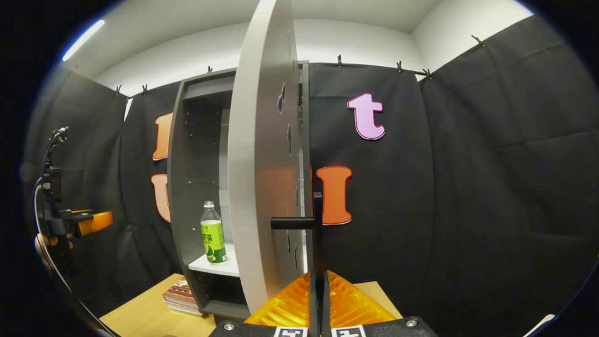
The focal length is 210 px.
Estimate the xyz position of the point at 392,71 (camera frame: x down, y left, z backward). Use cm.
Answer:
(-72.8, -58.4, -107.8)

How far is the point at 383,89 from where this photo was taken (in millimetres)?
1071

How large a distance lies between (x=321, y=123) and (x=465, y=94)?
793 millimetres

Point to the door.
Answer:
(262, 156)

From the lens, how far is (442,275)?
0.738m

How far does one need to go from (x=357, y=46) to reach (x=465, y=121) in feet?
3.147

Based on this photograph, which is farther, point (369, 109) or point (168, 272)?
point (369, 109)

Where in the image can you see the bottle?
(213, 233)

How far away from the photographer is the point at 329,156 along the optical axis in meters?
1.004

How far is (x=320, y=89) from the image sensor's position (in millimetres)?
1051

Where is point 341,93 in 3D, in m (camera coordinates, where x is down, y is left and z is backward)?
(-0.488, -0.230, -1.060)

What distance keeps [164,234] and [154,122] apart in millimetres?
625

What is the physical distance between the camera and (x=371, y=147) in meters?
1.016

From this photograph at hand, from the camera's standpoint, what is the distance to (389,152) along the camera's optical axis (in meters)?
1.014

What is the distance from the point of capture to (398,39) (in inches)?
48.02

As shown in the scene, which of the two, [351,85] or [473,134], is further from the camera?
[351,85]

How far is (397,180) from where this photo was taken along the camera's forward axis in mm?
999

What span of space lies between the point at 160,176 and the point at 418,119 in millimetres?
1423
